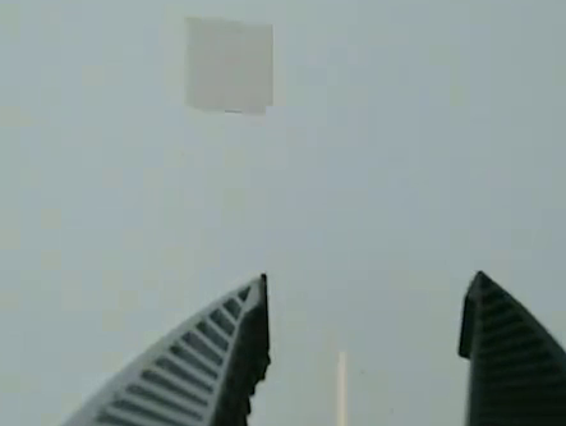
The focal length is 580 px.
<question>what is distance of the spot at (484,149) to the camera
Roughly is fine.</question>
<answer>about 44 cm</answer>
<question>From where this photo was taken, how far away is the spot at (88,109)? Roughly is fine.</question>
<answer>about 34 cm</answer>
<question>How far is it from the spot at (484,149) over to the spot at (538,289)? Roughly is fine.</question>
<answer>about 13 cm</answer>
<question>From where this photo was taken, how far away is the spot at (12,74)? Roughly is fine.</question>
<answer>about 33 cm</answer>
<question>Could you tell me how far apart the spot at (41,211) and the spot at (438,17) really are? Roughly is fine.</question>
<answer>about 29 cm</answer>
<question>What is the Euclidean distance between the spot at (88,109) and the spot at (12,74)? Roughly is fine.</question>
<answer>about 4 cm</answer>
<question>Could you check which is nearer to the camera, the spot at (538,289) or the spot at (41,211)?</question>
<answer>the spot at (41,211)</answer>
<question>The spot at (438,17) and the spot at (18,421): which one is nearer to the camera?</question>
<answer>the spot at (18,421)</answer>
